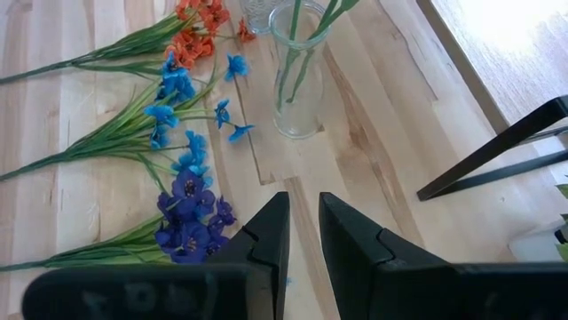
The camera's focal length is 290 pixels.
**Is it the case that the spot at pixel x=274, y=137 lies farther from the camera than the spot at pixel x=481, y=158?**
Yes.

**Compute the depth difference, the spot at pixel x=406, y=18 minus the spot at pixel x=281, y=231. I need it in cm. Just the number.**
32.0

**Measure the spot at pixel x=281, y=231 to the spot at pixel x=481, y=158, straight line. I need it in cm. Just the number.**
18.6

**Estimate the real-world distance between the spot at pixel x=69, y=220 and the spot at pixel x=385, y=133. I need it in cm. Just the number.**
36.0

**The spot at pixel x=274, y=137 to the spot at pixel x=406, y=18, how far, in cm? Just the number.**
25.4

**Depth reading at the spot at pixel x=69, y=220, in cm? Just the number.**
30.5

**how far away is the spot at pixel x=392, y=115 from the camera in this shot
I need it in cm. Just the number.**
34.0

